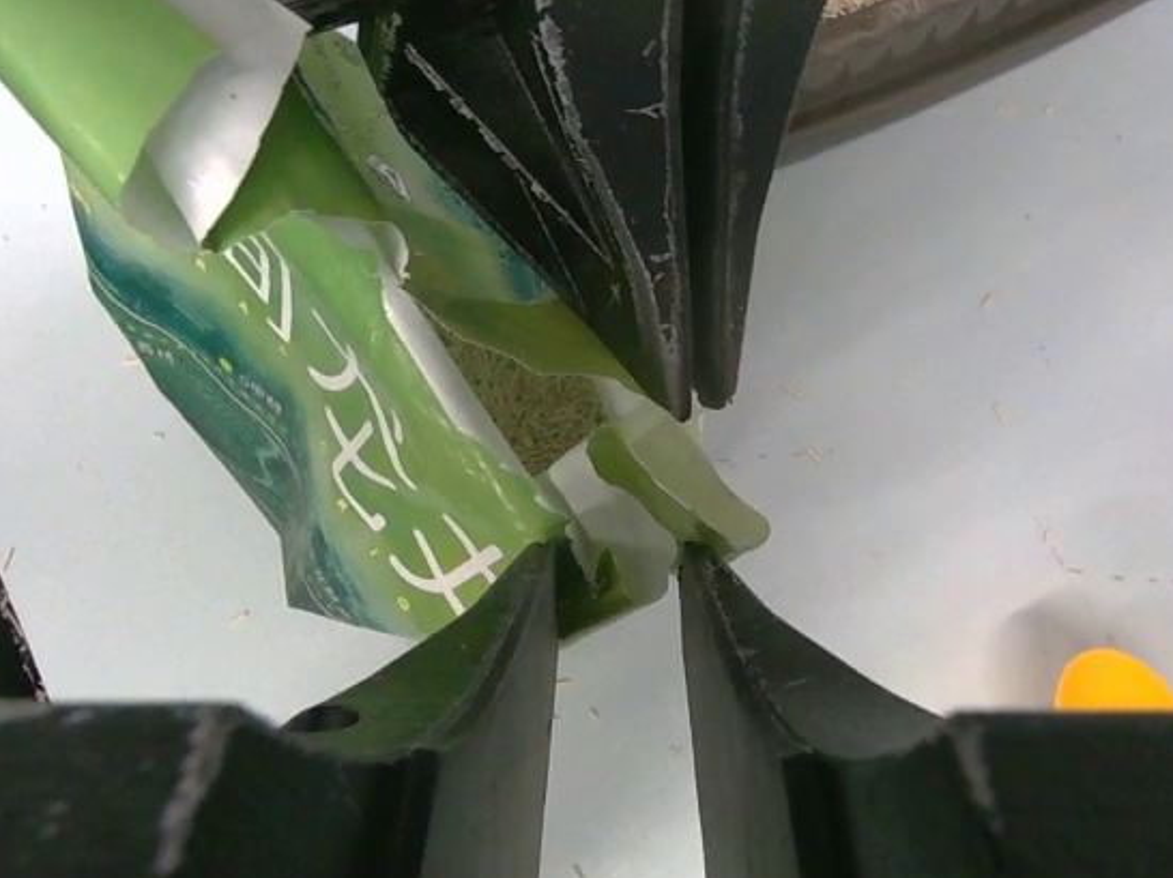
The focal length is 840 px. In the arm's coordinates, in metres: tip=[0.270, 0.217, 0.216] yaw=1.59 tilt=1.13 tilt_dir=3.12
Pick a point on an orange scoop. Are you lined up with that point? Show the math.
Orange scoop: pixel (1101, 681)
Going straight down, the gripper lands at: (612, 552)
Gap right in the image ≈ 0.191 m
Gap up in the image ≈ -0.029 m
Image right, in the arm's axes = (cos(yaw), sin(yaw)) = (cos(1.59), sin(1.59)) = (-0.019, 1.000)
Image up, in the arm's axes = (-sin(yaw), cos(yaw)) = (-1.000, -0.019)
Move = gap right * image right + gap up * image up = 0.191 * (-0.019, 1.000) + (-0.029) * (-1.000, -0.019) = (0.025, 0.192) m
Target = tip + move = (0.270, 0.217) + (0.025, 0.192) = (0.295, 0.409) m
Length of the move = sqrt(0.025^2 + 0.192^2) = 0.194 m
Lined up (within 0.02 m)? 0.194 >= 0.02, so no
